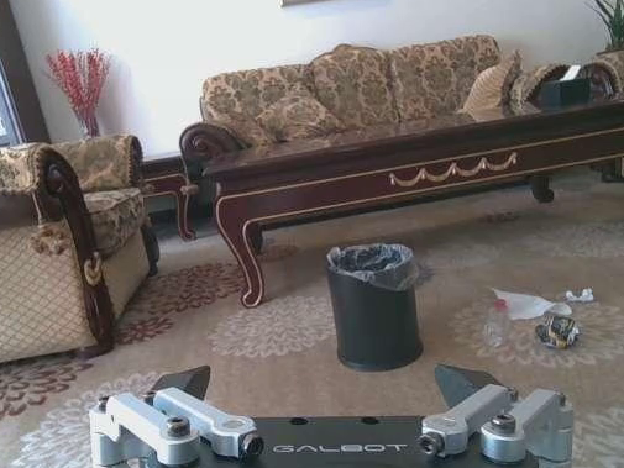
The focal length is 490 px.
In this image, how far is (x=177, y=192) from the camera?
2826 millimetres

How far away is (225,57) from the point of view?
11.508 ft

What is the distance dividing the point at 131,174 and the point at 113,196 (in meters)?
0.305

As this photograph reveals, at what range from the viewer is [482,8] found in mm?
3644

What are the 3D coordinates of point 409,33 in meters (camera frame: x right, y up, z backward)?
(0.703, 1.442, -3.627)

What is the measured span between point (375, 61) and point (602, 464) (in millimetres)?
3009

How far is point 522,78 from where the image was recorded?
2912 millimetres

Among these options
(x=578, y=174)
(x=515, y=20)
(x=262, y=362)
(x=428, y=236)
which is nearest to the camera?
(x=262, y=362)

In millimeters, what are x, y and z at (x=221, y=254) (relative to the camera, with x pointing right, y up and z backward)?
(-464, -111, -2497)

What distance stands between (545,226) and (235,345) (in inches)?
57.78

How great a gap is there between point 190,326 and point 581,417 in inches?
46.71

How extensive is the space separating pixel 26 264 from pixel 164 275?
0.885 metres

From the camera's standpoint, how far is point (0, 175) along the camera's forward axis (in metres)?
1.222

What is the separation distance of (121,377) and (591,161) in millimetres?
1729

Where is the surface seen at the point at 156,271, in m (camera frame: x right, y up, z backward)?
(-0.763, -0.184, -2.361)

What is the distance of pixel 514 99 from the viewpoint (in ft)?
9.654

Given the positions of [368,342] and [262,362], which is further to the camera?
[262,362]

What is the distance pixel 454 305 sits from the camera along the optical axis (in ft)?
4.941

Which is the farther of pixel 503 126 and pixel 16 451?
pixel 503 126

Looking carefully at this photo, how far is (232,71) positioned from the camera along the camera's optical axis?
353.6 centimetres

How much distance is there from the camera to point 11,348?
1.441m

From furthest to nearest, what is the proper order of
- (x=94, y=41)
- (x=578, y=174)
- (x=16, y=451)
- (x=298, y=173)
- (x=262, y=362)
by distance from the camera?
(x=94, y=41), (x=578, y=174), (x=298, y=173), (x=262, y=362), (x=16, y=451)

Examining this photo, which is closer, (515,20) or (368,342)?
(368,342)
